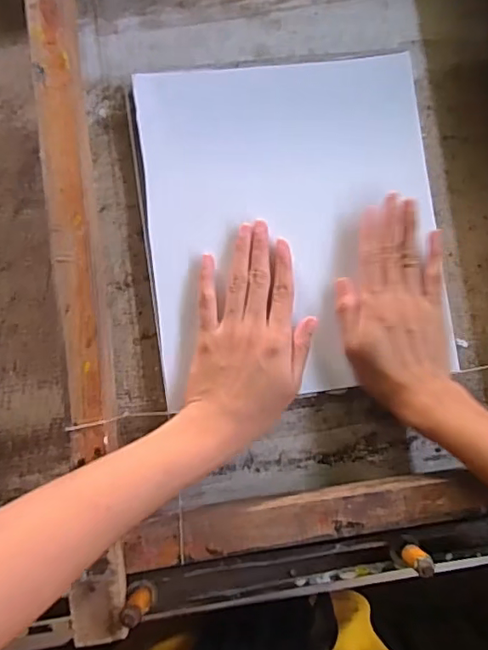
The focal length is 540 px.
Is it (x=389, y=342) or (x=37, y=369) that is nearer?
(x=389, y=342)

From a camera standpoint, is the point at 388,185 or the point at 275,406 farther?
the point at 388,185

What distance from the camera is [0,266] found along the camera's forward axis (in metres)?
0.437

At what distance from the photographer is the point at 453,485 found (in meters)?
0.384

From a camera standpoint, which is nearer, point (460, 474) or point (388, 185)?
point (460, 474)

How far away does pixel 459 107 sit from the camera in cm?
45.3

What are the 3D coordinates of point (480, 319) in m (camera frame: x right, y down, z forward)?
(0.195, -0.004, 0.434)

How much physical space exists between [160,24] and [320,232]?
0.225 m

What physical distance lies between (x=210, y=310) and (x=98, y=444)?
12.2 cm

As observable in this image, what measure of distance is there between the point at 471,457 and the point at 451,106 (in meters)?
0.296

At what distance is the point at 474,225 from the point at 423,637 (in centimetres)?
91.7

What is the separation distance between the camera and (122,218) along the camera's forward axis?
44.4 cm

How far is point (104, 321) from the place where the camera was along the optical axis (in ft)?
1.308

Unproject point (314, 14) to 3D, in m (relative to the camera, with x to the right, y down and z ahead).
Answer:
(0.063, -0.271, 0.470)

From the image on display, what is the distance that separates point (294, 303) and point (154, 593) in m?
0.230

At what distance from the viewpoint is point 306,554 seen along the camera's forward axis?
37.8 cm

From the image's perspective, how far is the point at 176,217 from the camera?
1.421 ft

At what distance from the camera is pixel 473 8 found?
1.499 feet

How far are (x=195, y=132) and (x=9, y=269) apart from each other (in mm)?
181

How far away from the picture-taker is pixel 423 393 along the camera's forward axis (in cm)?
37.6

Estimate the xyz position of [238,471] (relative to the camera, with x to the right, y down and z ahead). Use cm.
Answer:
(-0.3, 11.3, 41.9)
